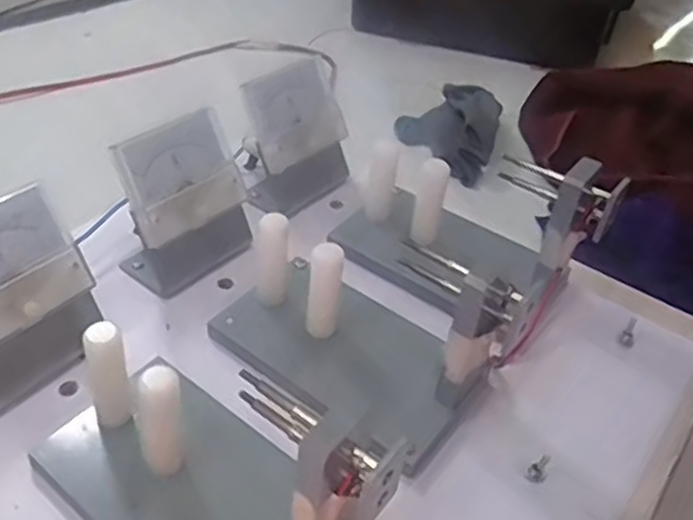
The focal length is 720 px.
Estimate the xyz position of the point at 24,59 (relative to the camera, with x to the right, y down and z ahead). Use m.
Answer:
(-0.339, -0.210, 0.726)

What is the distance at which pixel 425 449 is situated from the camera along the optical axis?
1.027 feet

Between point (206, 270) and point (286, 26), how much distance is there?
2.373 feet

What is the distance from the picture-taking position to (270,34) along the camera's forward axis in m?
1.030

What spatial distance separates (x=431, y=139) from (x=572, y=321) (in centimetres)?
29.8

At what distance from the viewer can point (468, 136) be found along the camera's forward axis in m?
0.597

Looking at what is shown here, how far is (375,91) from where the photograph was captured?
0.779 metres

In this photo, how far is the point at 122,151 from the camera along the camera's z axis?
0.344 meters

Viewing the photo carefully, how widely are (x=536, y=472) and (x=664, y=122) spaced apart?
45.5 centimetres

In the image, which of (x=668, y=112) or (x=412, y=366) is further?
(x=668, y=112)

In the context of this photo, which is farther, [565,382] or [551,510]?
[565,382]

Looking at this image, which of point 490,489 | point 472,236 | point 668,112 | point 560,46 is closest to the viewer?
point 490,489

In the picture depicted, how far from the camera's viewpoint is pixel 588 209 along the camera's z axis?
1.192 feet

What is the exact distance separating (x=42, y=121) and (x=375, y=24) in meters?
0.432

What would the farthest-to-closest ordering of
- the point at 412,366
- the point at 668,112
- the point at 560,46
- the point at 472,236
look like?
the point at 560,46 → the point at 668,112 → the point at 472,236 → the point at 412,366

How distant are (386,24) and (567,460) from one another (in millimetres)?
651

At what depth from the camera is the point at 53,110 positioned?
0.615 m

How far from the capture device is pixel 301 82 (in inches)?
17.19

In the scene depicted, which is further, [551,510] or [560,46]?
[560,46]

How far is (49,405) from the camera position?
318 mm

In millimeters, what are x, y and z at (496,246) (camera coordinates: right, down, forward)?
(86, -9, 422)

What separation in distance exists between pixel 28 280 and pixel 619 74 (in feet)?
1.914

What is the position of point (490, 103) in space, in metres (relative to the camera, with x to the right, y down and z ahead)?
(0.132, -0.143, 0.657)
